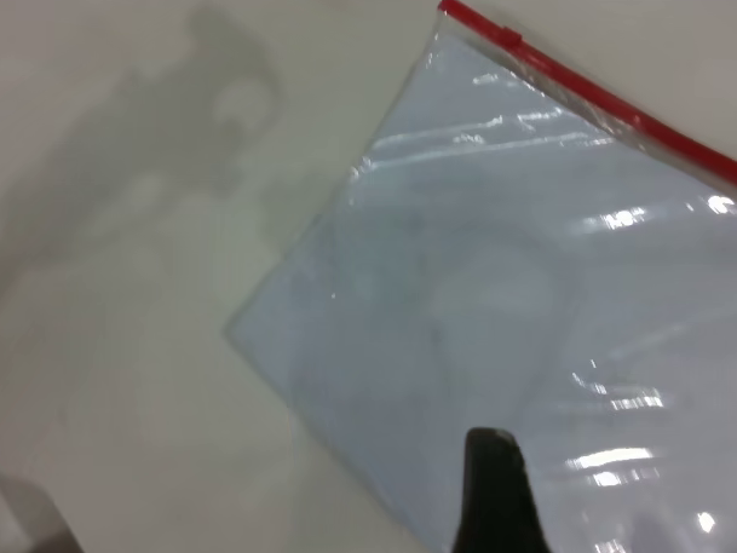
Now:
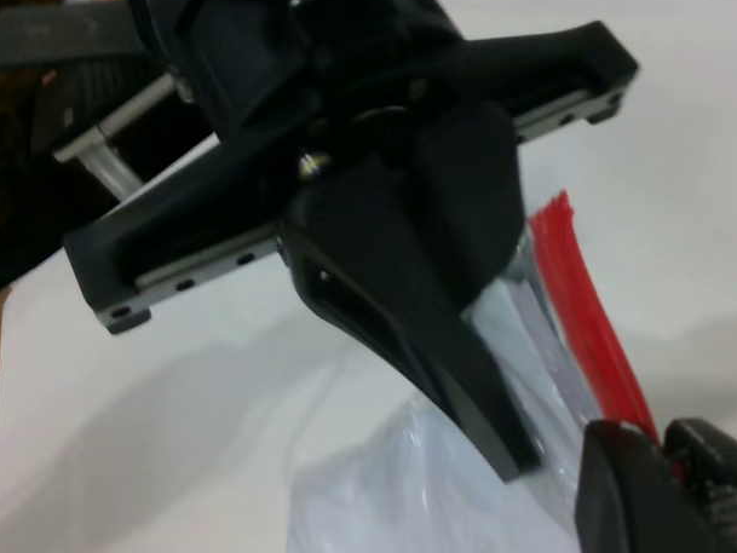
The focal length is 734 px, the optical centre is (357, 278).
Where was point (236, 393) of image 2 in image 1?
[147, 199]
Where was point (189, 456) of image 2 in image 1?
[124, 255]
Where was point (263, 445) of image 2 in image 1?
[188, 229]
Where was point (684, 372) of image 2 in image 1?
[482, 95]
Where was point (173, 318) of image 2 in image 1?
[57, 157]
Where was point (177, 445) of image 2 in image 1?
[108, 251]
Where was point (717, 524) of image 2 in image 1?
on the gripper
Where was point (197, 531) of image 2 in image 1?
[155, 302]
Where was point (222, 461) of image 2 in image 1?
[155, 250]
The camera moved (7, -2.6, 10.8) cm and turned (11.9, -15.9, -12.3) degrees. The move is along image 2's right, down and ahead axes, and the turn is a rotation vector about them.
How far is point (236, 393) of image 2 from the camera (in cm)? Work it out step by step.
Match in image 1: (147, 199)
Lens distortion: small
With the camera's turn undone = (147, 199) rotated by (-11.9, 15.9, 12.3) degrees = (360, 332)
Parallax in x = 360 − 236 = 124 px
Pixels from centre = 360 − 357 = 3 px
Depth = (focal length × move right − pixels from centre × move ahead) / parallax = (734 × 7 − 3 × 10.8) / 124 = (5138 − 32.4) / 124 = 5105.6 / 124 = 41.2 cm
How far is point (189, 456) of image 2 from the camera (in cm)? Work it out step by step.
Match in image 1: (124, 255)
Lens distortion: small
With the camera's turn undone = (124, 255) rotated by (-11.9, 15.9, 12.3) degrees = (327, 380)
Parallax in x = 327 − 189 = 138 px
Pixels from centre = 327 − 357 = -30 px
Depth = (focal length × move right − pixels from centre × move ahead) / parallax = (734 × 7 − (-30) × 10.8) / 138 = (5138 − (-324)) / 138 = 5462 / 138 = 39.6 cm
